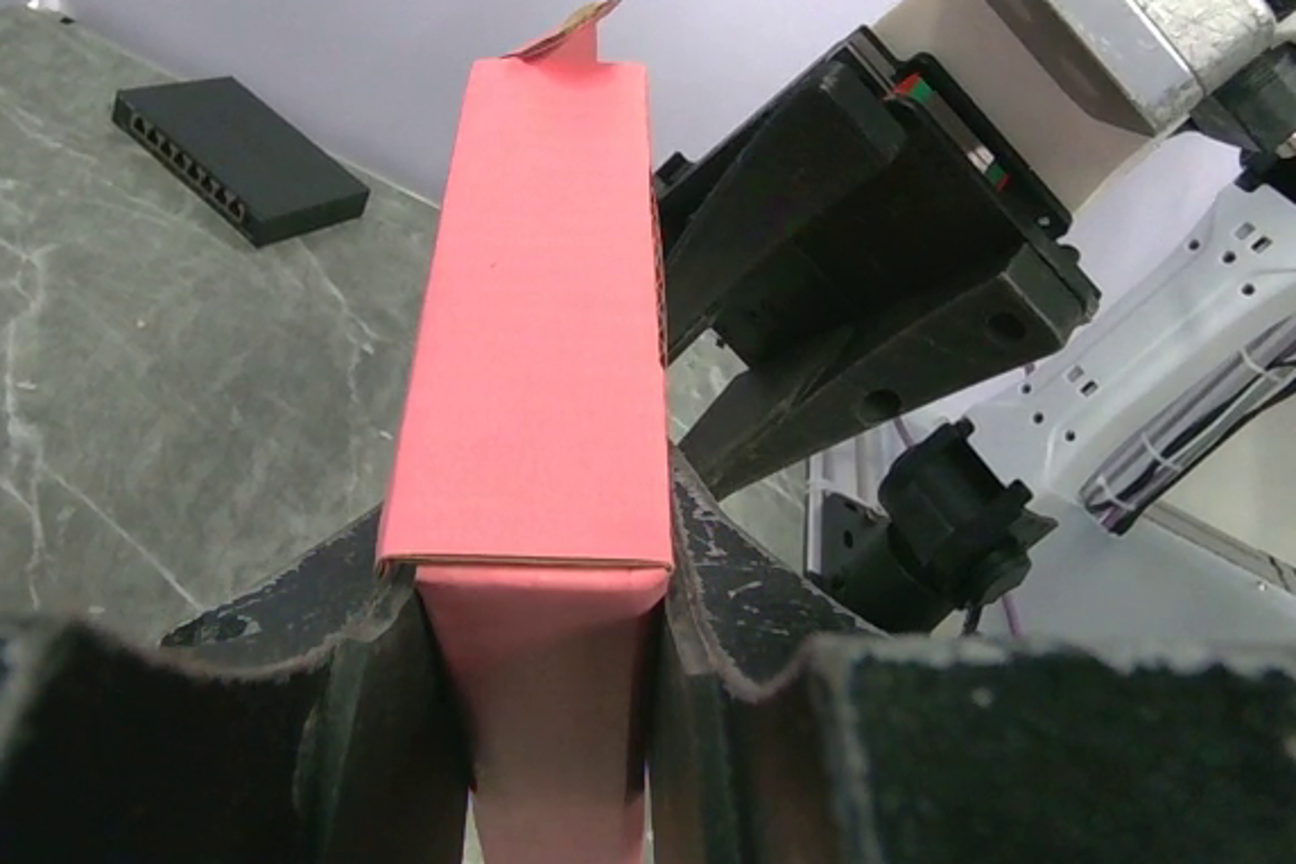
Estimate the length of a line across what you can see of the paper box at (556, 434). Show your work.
Physical size ≈ 2.4 cm
Edges: (401, 434), (668, 434)
Size in the image = 668 - 401 = 267 px
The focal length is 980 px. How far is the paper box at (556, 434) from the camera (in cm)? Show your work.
Distance from the camera = focal length × physical size / size in the image = 980 × 2.4 / 267 = 8.8 cm
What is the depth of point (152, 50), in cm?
83.1
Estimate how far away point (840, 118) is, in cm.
19.0
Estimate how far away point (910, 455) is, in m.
0.565
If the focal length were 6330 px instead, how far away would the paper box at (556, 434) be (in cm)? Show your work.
Distance from the camera = focal length × physical size / size in the image = 6330 × 2.4 / 267 = 56.9 cm
